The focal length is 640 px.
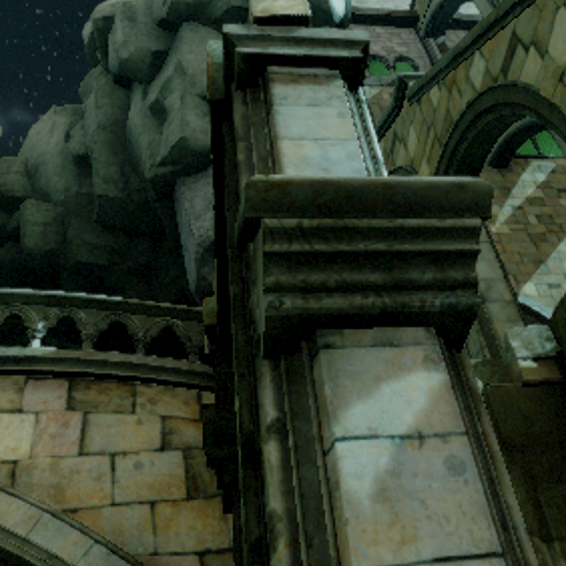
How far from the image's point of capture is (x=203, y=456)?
7.59 meters

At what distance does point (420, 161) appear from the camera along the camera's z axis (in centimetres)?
1304

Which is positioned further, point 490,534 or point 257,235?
point 257,235

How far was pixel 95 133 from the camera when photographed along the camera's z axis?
22.2 meters

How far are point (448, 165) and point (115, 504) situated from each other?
8.13m

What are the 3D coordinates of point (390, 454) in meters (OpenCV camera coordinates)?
(0.36, 0.57, 2.06)

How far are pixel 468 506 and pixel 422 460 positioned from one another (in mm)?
207

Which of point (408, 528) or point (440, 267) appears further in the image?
point (440, 267)

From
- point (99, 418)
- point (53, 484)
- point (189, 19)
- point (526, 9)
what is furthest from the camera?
point (189, 19)

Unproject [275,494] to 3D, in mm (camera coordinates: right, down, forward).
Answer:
(-19, 724, 2124)

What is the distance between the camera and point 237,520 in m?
6.06

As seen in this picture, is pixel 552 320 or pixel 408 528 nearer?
pixel 408 528

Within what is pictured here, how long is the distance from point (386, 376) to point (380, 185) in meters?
0.70

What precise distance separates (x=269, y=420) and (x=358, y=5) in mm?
29608

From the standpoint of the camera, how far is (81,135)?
2650 centimetres

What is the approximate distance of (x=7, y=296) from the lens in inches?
370

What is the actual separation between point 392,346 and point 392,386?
0.61 feet

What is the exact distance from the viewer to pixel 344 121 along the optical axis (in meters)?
3.89

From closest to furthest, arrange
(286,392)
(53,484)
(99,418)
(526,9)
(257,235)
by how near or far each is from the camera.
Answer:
1. (286,392)
2. (257,235)
3. (53,484)
4. (99,418)
5. (526,9)

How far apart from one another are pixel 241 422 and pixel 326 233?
1096 millimetres

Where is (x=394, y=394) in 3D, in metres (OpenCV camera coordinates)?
(0.40, 0.40, 2.23)

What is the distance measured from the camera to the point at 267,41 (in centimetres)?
429

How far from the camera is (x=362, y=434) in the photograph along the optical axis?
2.11 meters
